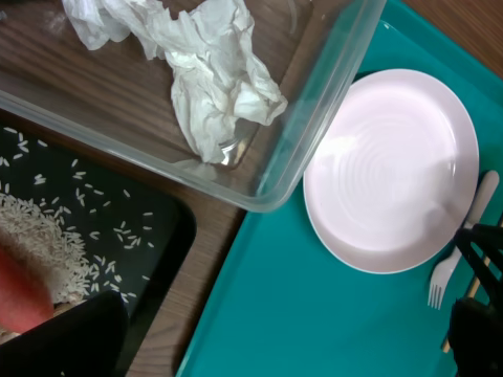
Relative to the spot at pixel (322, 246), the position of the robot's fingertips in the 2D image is lower.
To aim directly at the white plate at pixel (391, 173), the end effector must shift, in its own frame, down.
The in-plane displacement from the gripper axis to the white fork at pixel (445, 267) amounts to 17 centimetres to the right and 16 centimetres down.
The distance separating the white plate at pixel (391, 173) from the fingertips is 26 centimetres.
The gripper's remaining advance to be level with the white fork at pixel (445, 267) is 22 centimetres.
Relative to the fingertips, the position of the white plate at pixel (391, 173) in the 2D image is higher.
